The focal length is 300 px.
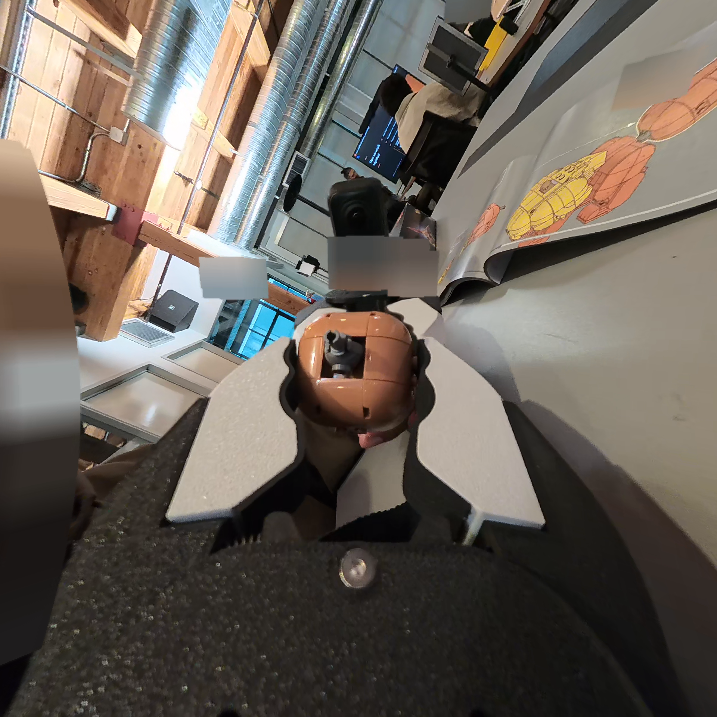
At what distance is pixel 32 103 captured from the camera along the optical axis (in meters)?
2.165

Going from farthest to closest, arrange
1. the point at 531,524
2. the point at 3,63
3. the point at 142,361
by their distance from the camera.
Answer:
the point at 142,361, the point at 3,63, the point at 531,524

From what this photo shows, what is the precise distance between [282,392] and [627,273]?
174 millimetres

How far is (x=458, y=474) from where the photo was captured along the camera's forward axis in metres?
0.070

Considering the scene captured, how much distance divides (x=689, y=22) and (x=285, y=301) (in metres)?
3.098

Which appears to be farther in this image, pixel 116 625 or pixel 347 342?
pixel 347 342

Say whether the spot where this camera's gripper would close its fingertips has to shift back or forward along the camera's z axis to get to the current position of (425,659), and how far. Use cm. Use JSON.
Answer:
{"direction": "back", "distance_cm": 10.3}

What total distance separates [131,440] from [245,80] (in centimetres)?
494.5

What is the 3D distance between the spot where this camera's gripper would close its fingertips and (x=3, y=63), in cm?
339.1

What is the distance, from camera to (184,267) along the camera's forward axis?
427.3cm

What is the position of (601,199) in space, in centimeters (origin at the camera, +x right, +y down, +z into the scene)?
(13.6, -8.9, 16.9)

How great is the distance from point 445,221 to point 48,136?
11.436 ft

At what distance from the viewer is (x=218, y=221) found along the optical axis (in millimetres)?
4442

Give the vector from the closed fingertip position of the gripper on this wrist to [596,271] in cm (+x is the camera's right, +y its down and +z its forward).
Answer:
(13.2, -4.0, 2.3)

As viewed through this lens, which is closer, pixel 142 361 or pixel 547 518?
pixel 547 518

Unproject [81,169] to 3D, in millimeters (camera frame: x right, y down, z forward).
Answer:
(-2413, -1648, 2625)

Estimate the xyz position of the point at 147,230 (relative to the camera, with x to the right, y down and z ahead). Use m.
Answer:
(-2.029, -1.231, 2.895)

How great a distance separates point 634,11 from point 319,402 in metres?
0.437

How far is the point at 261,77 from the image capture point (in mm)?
4474

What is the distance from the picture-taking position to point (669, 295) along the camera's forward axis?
125 millimetres

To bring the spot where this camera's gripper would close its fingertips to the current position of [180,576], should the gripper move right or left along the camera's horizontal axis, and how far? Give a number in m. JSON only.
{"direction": "left", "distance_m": 0.030}

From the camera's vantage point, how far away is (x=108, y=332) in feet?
10.536

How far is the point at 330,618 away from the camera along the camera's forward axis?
1.74 inches

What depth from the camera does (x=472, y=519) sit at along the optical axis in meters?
0.063

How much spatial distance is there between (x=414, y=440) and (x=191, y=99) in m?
3.243

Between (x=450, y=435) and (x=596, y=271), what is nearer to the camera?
(x=450, y=435)

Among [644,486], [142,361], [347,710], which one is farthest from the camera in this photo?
[142,361]
